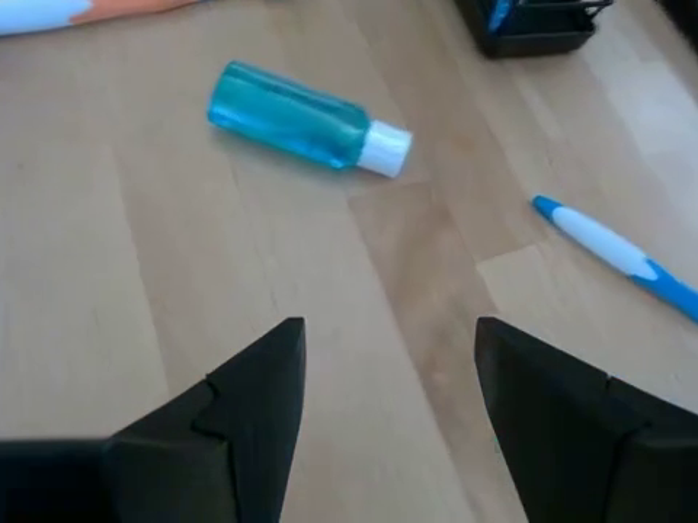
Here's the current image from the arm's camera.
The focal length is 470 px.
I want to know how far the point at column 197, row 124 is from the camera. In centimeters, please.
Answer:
about 21.7 cm
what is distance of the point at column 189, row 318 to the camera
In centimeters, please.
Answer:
about 18.3 cm
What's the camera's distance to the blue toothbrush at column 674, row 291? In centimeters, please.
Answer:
about 23.1 cm
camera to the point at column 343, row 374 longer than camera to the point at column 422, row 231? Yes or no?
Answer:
no
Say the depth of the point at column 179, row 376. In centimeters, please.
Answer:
about 17.5 cm
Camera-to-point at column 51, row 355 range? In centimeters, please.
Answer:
about 16.8 cm
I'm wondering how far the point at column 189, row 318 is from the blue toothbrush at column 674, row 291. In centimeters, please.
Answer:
about 22.8 cm
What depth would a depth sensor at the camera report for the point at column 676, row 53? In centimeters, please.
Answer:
about 32.1 cm
